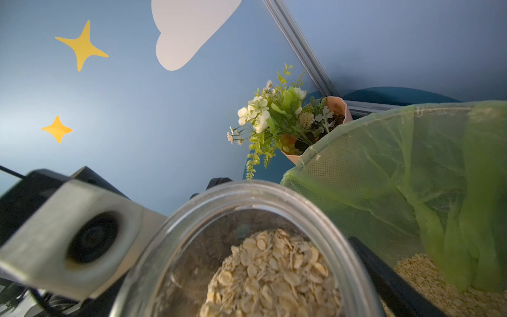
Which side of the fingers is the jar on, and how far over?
Left 0.040 m
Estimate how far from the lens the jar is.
Approximately 0.074 m
